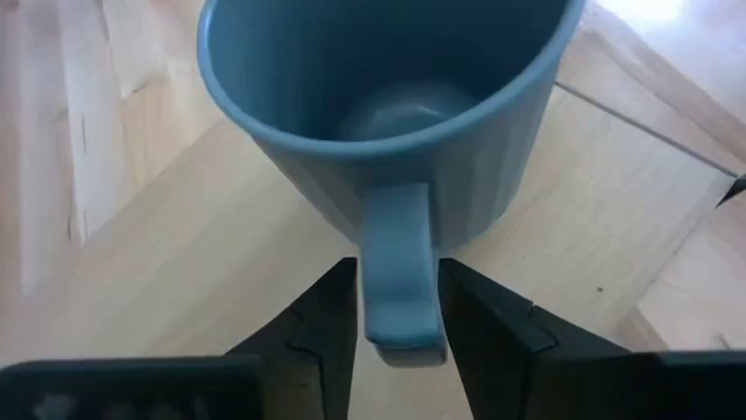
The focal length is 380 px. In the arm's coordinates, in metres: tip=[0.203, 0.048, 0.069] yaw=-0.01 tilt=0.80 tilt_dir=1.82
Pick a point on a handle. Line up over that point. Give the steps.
Handle: pixel (405, 333)
Going straight down, the gripper lands at: (408, 272)
Error right in the image ≈ 0.004 m
Error up in the image ≈ -0.020 m
Image right, in the arm's axes = (cos(yaw), sin(yaw)) = (cos(-0.01), sin(-0.01)) = (1.000, -0.010)
Image up, in the arm's axes = (-sin(yaw), cos(yaw)) = (0.010, 1.000)
Move = error right * image right + error up * image up = 0.004 * (1.000, -0.010) + (-0.020) * (0.010, 1.000) = (0.004, -0.020) m
Goal = tip + move = (0.203, 0.048) + (0.004, -0.020) = (0.207, 0.028) m
Distance to move = sqrt(0.004^2 + (-0.020)^2) = 0.02040 m
Lined up before the move (within 0.02 m)? 0.02040 >= 0.02, so no
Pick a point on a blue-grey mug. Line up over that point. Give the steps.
Blue-grey mug: pixel (385, 92)
Going straight down, the gripper lands at: (408, 272)
Error right in the image ≈ -0.009 m
Error up in the image ≈ 0.073 m
Image right, in the arm's axes = (cos(yaw), sin(yaw)) = (cos(-0.01), sin(-0.01)) = (1.000, -0.010)
Image up, in the arm's axes = (-sin(yaw), cos(yaw)) = (0.010, 1.000)
Move = error right * image right + error up * image up = -0.009 * (1.000, -0.010) + 0.073 * (0.010, 1.000) = (-0.008, 0.073) m
Goal = tip + move = (0.203, 0.048) + (-0.008, 0.073) = (0.195, 0.121) m
Distance to move = sqrt((-0.008)^2 + 0.073^2) = 0.073 m
Lined up before the move (within 0.02 m)? 0.073 >= 0.02, so no
